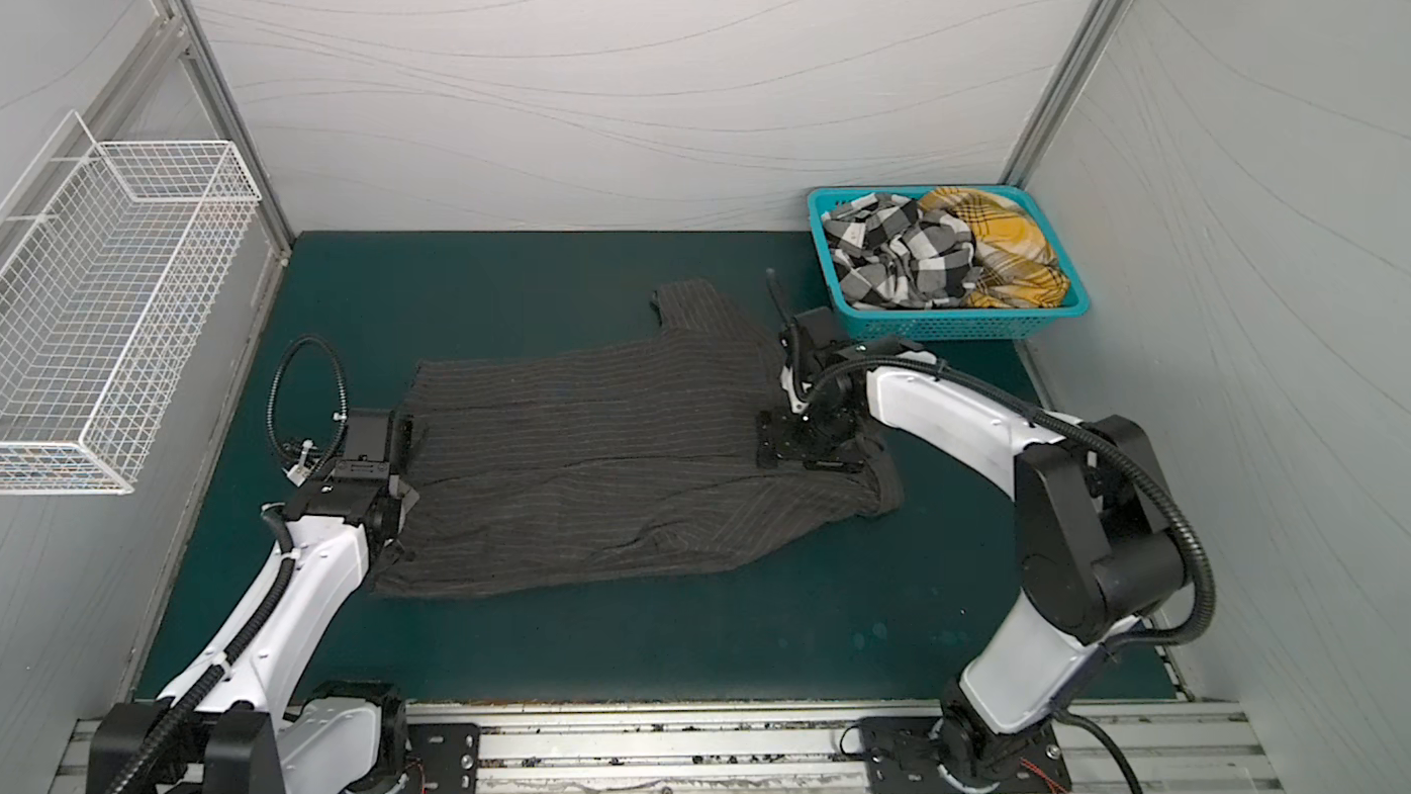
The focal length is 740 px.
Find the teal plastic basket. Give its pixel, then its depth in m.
(973, 262), 1.054 m
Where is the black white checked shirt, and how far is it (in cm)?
(889, 251), 111.8 cm
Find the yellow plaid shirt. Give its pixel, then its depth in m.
(1016, 264), 1.053 m
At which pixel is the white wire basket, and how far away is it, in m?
(60, 349), 0.701 m
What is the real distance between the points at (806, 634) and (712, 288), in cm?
48.3
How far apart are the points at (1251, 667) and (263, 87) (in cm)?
137.8
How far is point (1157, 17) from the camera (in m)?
0.91
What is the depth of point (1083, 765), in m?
0.76
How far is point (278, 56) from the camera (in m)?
1.01
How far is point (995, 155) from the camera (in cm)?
116.4
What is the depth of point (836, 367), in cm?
70.0
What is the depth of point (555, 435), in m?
1.00
